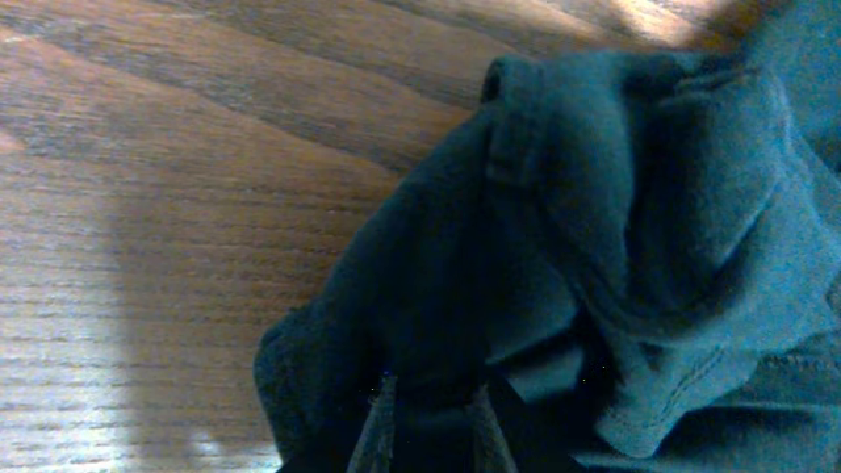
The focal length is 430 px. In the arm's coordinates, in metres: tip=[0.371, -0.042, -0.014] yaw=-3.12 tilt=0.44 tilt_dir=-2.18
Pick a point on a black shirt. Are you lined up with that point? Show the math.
Black shirt: pixel (593, 263)
Going straight down, the gripper lands at: (419, 388)
Offset right in the image ≈ 0.040 m
Offset up in the image ≈ 0.027 m
Image right, in the arm's axes = (cos(yaw), sin(yaw)) = (cos(-3.12), sin(-3.12)) = (-1.000, -0.022)
Image up, in the arm's axes = (-sin(yaw), cos(yaw)) = (0.022, -1.000)
Move = offset right × image right + offset up × image up = 0.040 × (-1.000, -0.022) + 0.027 × (0.022, -1.000) = (-0.039, -0.028) m
New position = tip + move = (0.371, -0.042) + (-0.039, -0.028) = (0.332, -0.070) m
Distance to move = √((-0.039)² + (-0.028)²) = 0.048 m
Lined up (within 0.02 m)? 0.048 ≥ 0.02, so no
